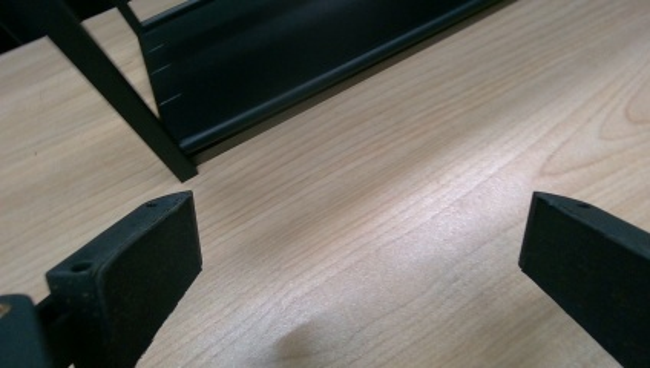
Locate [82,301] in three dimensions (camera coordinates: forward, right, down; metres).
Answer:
(0.058, -0.043, 0.021)

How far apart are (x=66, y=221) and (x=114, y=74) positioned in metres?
0.124

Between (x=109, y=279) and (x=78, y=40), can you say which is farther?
(x=78, y=40)

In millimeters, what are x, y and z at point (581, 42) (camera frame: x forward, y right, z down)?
(254, 198, -110)

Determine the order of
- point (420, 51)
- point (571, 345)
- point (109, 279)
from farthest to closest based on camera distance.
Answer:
point (420, 51)
point (571, 345)
point (109, 279)

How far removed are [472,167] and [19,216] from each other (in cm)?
32.2

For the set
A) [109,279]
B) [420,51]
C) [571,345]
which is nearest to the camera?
[109,279]

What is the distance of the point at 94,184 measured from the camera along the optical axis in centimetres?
24.9

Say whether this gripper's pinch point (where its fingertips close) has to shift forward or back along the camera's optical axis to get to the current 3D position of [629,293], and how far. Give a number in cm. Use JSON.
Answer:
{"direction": "back", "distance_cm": 4.6}

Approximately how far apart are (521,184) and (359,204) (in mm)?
95

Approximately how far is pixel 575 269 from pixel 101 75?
215 mm

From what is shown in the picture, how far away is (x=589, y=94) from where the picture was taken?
0.729ft

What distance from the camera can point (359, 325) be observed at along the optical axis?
0.163 meters

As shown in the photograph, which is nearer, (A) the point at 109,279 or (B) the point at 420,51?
(A) the point at 109,279

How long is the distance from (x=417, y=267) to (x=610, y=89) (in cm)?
18.5

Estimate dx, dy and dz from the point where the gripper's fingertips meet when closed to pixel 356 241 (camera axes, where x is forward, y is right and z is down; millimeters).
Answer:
(77, 8, 25)

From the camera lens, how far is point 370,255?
0.184 metres

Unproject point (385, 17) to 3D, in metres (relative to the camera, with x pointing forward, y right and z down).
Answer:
(0.288, 0.053, -0.145)

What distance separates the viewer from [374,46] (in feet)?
0.864

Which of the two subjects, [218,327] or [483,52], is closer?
[218,327]

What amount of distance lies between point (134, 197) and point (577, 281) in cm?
25.0

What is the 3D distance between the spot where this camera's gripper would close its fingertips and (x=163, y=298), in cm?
6.3

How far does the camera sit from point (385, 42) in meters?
0.264

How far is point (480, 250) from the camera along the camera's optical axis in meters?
0.174

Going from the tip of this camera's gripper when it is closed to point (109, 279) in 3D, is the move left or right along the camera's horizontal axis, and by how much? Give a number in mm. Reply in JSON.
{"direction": "left", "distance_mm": 49}

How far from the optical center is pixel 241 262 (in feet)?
0.641

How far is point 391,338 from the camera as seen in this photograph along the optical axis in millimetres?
157
